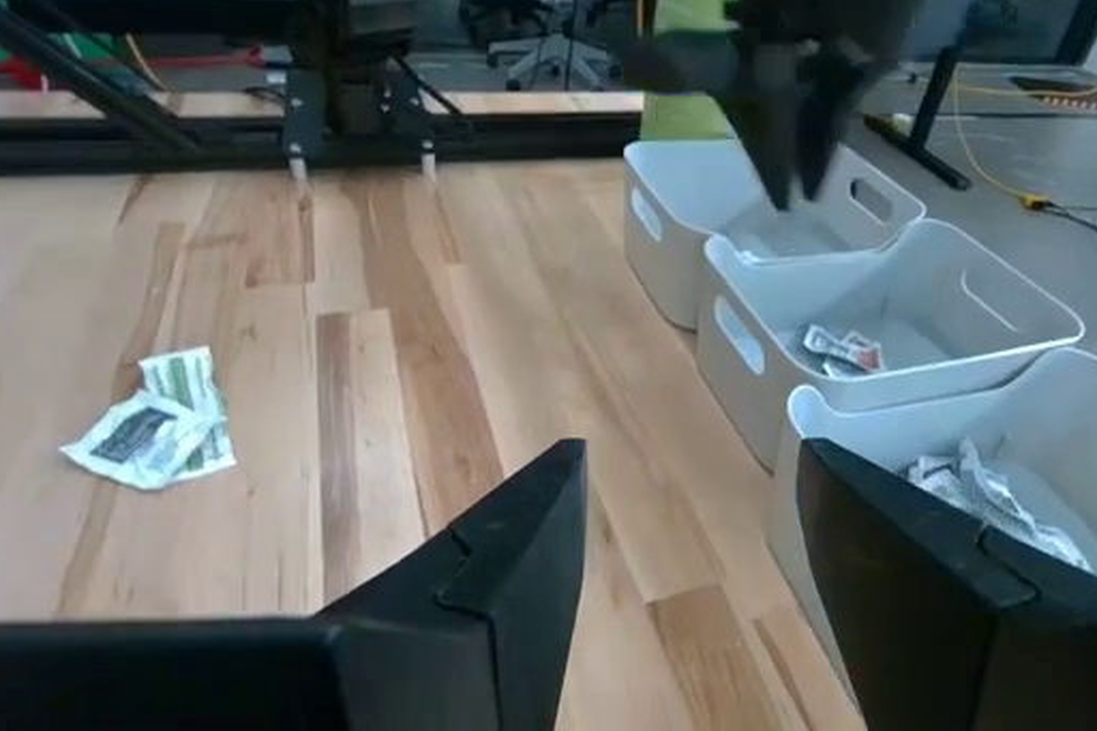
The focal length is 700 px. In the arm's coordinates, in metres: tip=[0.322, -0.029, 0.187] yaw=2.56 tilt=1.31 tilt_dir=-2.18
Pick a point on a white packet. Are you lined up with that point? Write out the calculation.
White packet: pixel (148, 431)
Where the gripper would land if lowered straight down: below the image
Error right in the image ≈ -0.246 m
Error up in the image ≈ 0.181 m
Image right, in the arm's axes = (cos(yaw), sin(yaw)) = (cos(2.56), sin(2.56)) = (-0.836, 0.549)
Image up, in the arm's axes = (-sin(yaw), cos(yaw)) = (-0.549, -0.836)
Move = error right · image right + error up · image up = -0.246 · (-0.836, 0.549) + 0.181 · (-0.549, -0.836) = (0.106, -0.286) m
Goal = tip + move = (0.322, -0.029) + (0.106, -0.286) = (0.428, -0.315) m
Length of the move = √(0.106² + (-0.286)²) = 0.305 m
Lined up (within 0.02 m)? 0.305 ≥ 0.02, so no
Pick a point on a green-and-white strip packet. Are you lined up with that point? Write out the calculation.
Green-and-white strip packet: pixel (178, 374)
Where the gripper would land if lowered straight down: below the image
Error right in the image ≈ -0.250 m
Error up in the image ≈ 0.222 m
Image right, in the arm's axes = (cos(yaw), sin(yaw)) = (cos(2.56), sin(2.56)) = (-0.836, 0.549)
Image up, in the arm's axes = (-sin(yaw), cos(yaw)) = (-0.549, -0.836)
Move = error right · image right + error up · image up = -0.250 · (-0.836, 0.549) + 0.222 · (-0.549, -0.836) = (0.087, -0.323) m
Goal = tip + move = (0.322, -0.029) + (0.087, -0.323) = (0.409, -0.352) m
Length of the move = √(0.087² + (-0.323)²) = 0.335 m
Lined up (within 0.02 m)? 0.335 ≥ 0.02, so no
